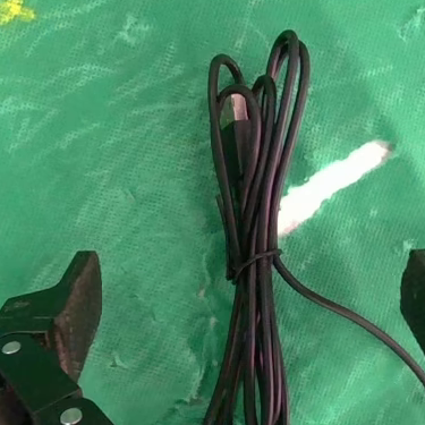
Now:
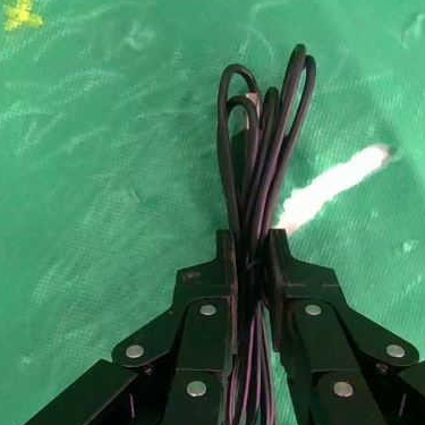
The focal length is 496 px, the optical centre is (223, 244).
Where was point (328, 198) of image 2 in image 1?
[326, 197]
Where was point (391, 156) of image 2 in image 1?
[390, 153]
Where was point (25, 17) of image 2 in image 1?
[17, 11]
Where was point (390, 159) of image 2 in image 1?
[389, 155]
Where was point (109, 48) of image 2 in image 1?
[103, 42]
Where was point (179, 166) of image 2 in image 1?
[175, 162]
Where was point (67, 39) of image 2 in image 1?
[59, 33]
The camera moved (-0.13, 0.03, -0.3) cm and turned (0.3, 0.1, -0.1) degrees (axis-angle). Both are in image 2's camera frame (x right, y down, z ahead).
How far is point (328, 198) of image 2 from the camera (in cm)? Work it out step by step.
In image 1: (326, 197)
Lens distortion: small
Corrected for the turn = (326, 197) rotated by (-0.3, -0.1, 0.1) degrees = (325, 200)
Disparity in x = 325 - 328 = -3 px, too small to triangulate
Depth ≈ 16.0 cm
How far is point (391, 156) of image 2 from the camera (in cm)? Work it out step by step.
In image 1: (390, 153)
Lens distortion: small
Corrected for the turn = (390, 153) rotated by (-0.3, -0.1, 0.1) degrees = (389, 156)
Disparity in x = 389 - 391 = -2 px, too small to triangulate
Depth ≈ 16.2 cm
